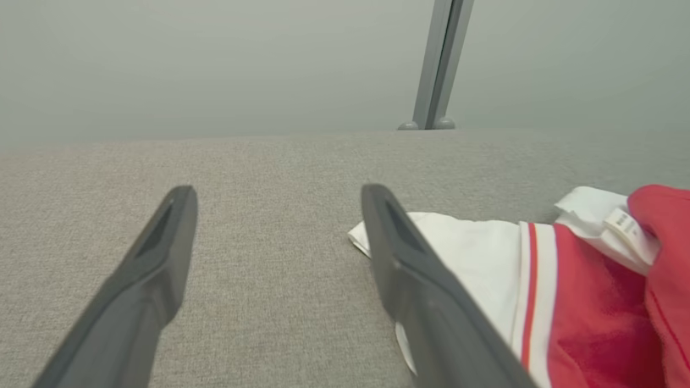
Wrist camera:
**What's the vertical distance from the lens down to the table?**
The camera is at 19.3 centimeters.

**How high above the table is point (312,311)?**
It's 0.0 centimeters up.

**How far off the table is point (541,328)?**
It's 1.6 centimeters up.

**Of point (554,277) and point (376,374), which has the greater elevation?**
It's point (554,277).

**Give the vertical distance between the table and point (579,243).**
Its height is 3.2 centimeters.

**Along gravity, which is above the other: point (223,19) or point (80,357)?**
It's point (80,357).

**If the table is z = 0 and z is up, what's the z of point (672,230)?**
It's 5.9 centimeters up.

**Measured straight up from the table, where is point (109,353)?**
It's 13.8 centimeters up.

